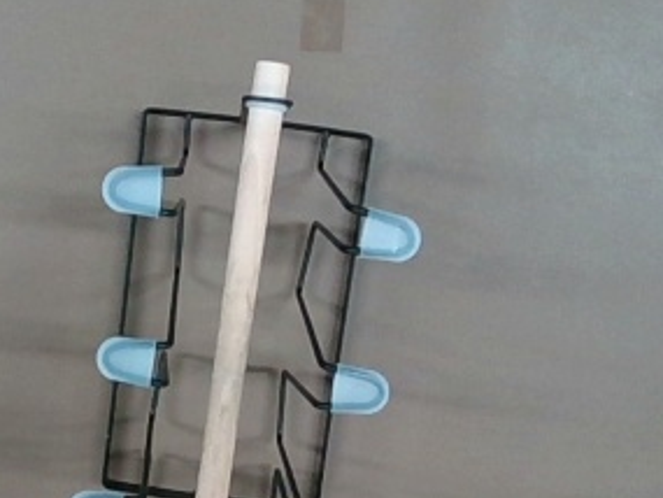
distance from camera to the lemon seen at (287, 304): not found
depth reading for the spot at (217, 63): 514 mm
the holder seen at (340, 294) distance to camera: 532 mm
